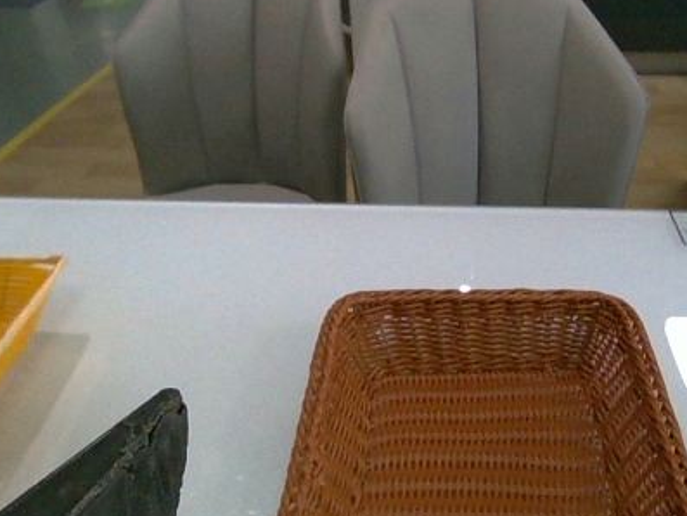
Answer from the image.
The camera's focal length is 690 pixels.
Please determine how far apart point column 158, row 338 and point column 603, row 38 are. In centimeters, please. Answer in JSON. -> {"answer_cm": 75.6}
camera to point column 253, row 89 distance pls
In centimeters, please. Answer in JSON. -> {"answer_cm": 142.2}
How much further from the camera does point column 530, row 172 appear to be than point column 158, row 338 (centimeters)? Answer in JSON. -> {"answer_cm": 43.8}
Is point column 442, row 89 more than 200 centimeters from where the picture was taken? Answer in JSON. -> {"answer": false}
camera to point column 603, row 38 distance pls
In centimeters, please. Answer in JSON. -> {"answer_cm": 98.2}
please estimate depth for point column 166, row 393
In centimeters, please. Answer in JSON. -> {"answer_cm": 10.3}
